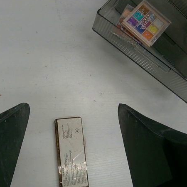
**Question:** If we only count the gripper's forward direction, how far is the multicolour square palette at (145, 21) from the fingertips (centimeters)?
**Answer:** Approx. 21.5 centimeters.

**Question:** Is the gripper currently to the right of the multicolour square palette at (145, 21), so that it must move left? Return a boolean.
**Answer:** False

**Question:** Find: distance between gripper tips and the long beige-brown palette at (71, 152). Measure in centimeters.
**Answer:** Approx. 17.9 centimeters.

